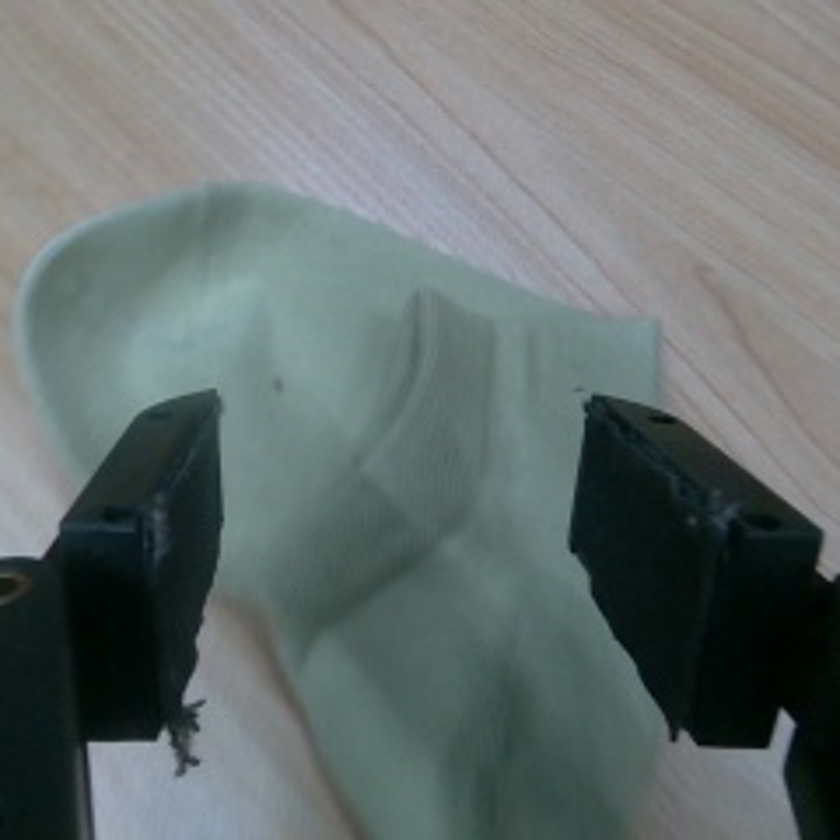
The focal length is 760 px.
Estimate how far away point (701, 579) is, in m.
0.067
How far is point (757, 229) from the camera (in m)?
0.157
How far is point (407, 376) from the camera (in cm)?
12.9
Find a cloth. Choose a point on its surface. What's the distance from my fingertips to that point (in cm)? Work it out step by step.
Where the fingertips would meet: pixel (384, 463), depth ≈ 11.2 cm
Cloth: pixel (404, 376), depth ≈ 12.9 cm
Forward = object depth - fingertip depth = 12.9 - 11.2 = 1.7 cm
Right of the fingertips ≈ 0.5 cm
Down from the fingertips ≈ -1.4 cm
Distance = sqrt(forward^2 + right^2 + down^2) = sqrt(1.7^2 + 0.5^2 + (-1.4)^2) = 2.3 cm
